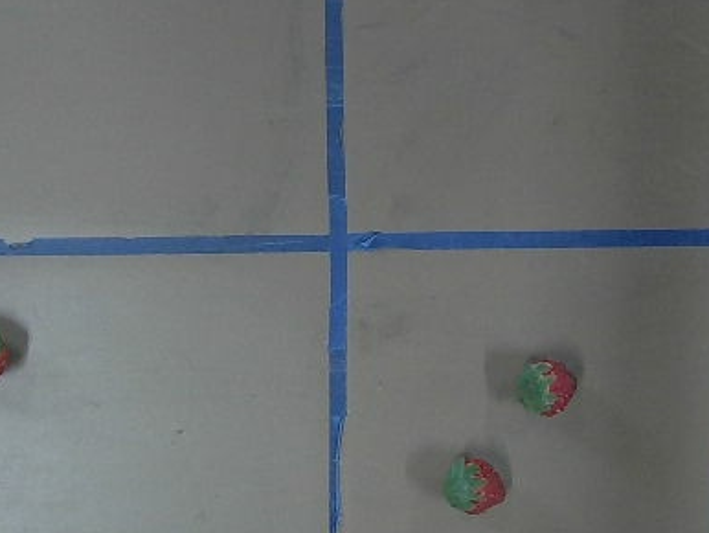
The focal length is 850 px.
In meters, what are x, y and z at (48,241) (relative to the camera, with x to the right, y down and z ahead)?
(-0.174, -0.014, 0.483)

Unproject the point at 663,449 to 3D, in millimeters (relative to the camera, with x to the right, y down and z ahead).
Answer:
(185, 110, 512)

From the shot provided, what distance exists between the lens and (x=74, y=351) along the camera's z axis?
48.7 centimetres

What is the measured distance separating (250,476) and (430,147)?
21.8 centimetres

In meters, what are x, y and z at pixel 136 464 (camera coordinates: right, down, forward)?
(-0.129, 0.116, 0.492)

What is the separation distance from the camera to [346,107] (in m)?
0.49

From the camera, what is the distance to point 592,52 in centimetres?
49.7

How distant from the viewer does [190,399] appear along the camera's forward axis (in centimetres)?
49.2

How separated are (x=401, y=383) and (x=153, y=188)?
18.2 cm

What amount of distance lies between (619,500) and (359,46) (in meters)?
0.31

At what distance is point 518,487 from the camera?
0.51 meters

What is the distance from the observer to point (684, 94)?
1.644 feet

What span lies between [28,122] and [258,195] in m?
0.13

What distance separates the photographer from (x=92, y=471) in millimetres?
491

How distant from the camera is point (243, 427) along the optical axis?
49.5 centimetres

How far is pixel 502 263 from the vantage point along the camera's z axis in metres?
0.50

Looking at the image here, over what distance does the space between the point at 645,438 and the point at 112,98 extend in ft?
1.21

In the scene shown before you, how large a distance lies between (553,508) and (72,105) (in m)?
0.37
